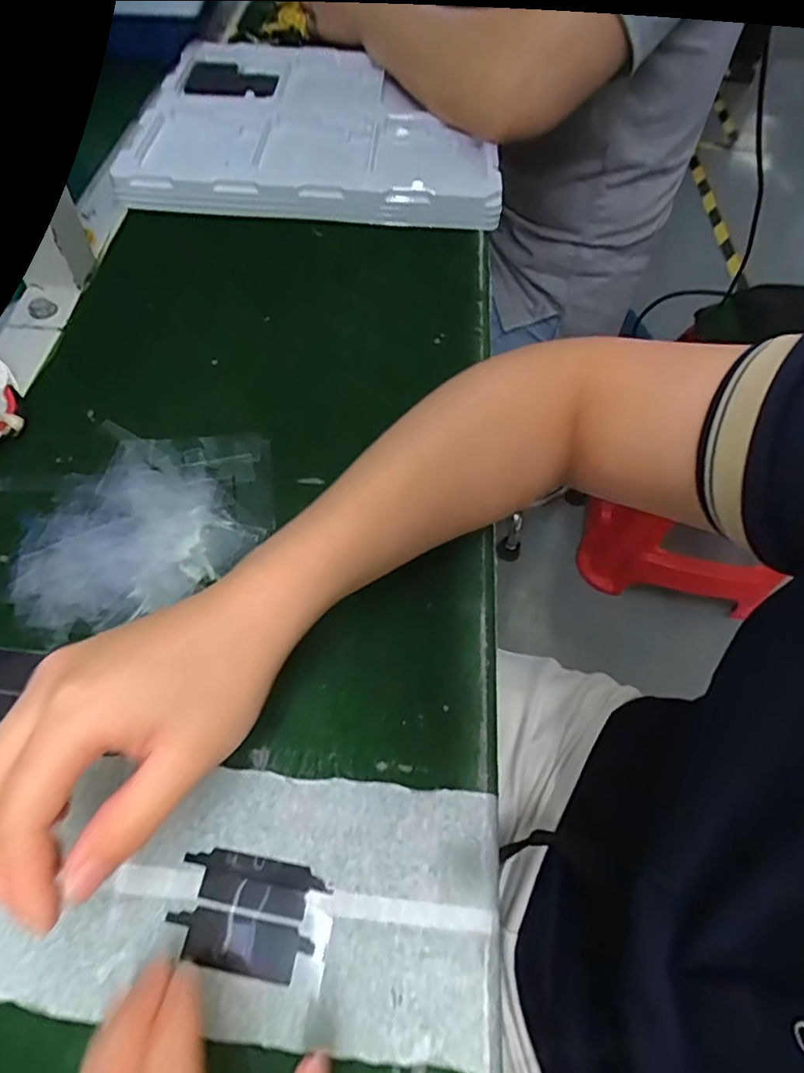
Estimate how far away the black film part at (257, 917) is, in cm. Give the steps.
Opposite edges: (167, 915), (314, 949)
Physical span ≈ 6.0 cm
Span in the image = √((314 - 167)² + (949 - 915)²) = 151 px
Focal length ≈ 580 px
Distance = focal length × physical span / span in the image = 580 × 6.0 / 151 = 23.0 cm
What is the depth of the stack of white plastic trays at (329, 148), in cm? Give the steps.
Opposite edges: (113, 160), (502, 185)
Physical span ≈ 35.9 cm
Span in the image = √((502 - 113)² + (185 - 160)²) = 390 px
Distance = focal length × physical span / span in the image = 580 × 35.9 / 390 = 53.4 cm
